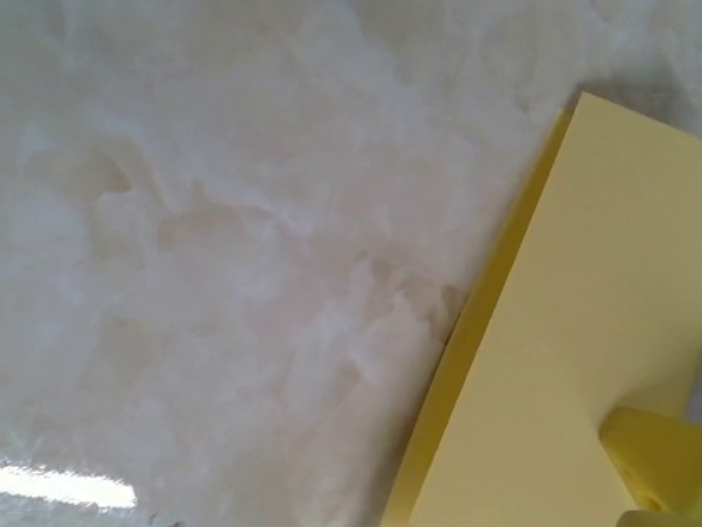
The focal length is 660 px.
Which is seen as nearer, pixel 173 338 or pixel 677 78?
pixel 173 338

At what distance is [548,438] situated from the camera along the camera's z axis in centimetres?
23.6

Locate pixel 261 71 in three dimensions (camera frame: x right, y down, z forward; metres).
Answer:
(-0.023, -0.048, 0.167)

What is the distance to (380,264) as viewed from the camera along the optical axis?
8.46 inches

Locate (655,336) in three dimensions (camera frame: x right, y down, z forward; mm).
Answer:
(109, 27, 248)

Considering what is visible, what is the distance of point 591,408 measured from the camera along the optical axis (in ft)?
0.79

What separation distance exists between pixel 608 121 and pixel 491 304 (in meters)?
0.08

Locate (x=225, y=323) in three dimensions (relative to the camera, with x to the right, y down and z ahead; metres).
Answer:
(-0.035, 0.017, 0.183)

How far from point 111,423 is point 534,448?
145 mm

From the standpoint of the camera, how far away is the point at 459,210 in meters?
0.23

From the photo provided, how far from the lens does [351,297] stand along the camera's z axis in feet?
0.69

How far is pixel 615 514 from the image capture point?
0.781 ft

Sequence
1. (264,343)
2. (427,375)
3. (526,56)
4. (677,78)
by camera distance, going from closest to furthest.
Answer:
(264,343) < (526,56) < (427,375) < (677,78)

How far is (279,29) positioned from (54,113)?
0.197 ft

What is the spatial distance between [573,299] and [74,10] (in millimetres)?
187

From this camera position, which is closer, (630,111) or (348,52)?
(348,52)

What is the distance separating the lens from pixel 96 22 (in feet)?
0.45

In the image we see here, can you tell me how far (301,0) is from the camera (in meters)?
0.17

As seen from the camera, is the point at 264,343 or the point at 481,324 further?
the point at 481,324

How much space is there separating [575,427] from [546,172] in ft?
0.30

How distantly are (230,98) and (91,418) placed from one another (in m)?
0.09

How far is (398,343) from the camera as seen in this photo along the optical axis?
0.23 metres

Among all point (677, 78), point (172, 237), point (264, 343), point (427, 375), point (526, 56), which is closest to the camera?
point (172, 237)
